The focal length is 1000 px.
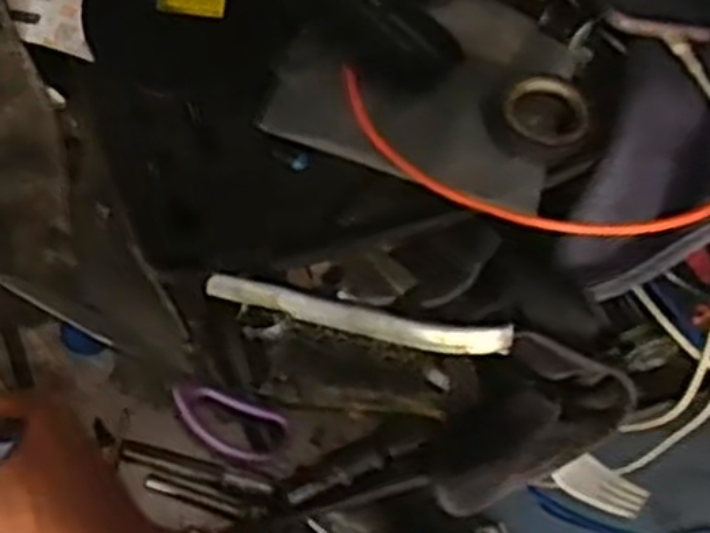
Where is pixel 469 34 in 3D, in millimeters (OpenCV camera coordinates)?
(63, -137, 616)

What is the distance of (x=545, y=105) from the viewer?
0.60 meters

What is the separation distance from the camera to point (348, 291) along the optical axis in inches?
23.10

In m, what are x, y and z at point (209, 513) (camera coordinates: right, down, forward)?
(-0.082, 0.136, 0.558)

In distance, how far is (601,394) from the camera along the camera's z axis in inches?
24.12

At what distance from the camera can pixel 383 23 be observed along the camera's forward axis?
0.60 m

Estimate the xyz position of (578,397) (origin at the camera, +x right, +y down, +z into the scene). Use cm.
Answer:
(12.0, 7.3, 62.3)

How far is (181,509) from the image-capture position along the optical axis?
552 millimetres

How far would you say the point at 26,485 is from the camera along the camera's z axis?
0.39 m

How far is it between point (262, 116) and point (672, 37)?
0.23 m

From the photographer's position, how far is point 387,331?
22.69 inches

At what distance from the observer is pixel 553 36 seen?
60.9 cm

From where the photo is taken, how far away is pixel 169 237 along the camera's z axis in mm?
540
